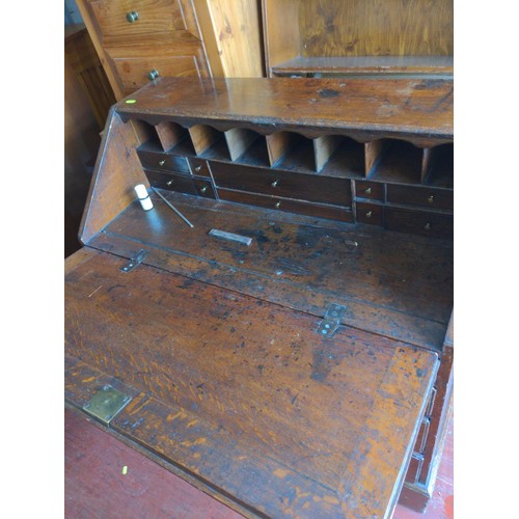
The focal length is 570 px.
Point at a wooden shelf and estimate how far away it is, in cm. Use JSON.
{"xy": [367, 64], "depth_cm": 153.6}
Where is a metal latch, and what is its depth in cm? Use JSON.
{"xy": [106, 404], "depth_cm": 103.6}
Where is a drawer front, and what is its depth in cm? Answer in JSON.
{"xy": [282, 184], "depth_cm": 130.4}
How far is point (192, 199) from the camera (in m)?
1.49
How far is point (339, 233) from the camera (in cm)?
126.0
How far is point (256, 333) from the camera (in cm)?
108.7
